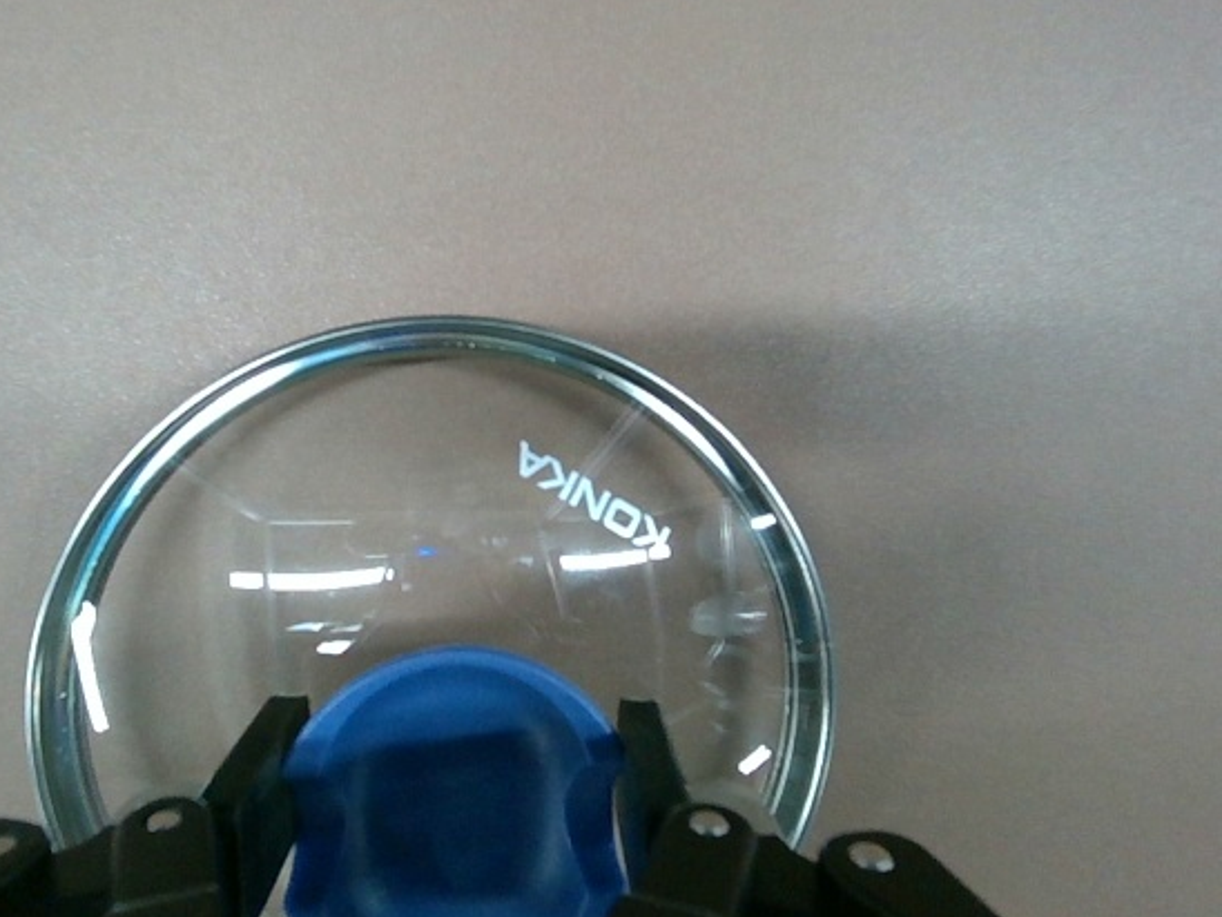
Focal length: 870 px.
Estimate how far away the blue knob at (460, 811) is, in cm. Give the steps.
Physical span ≈ 5.0 cm
Opposite edges: (295, 811), (612, 811)
Span in the image = 612 - 295 = 317 px
Depth = focal length * physical span / span in the image = 870 * 5.0 / 317 = 13.7 cm
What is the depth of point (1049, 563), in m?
0.21
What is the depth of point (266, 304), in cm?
19.5
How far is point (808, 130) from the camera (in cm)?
19.9
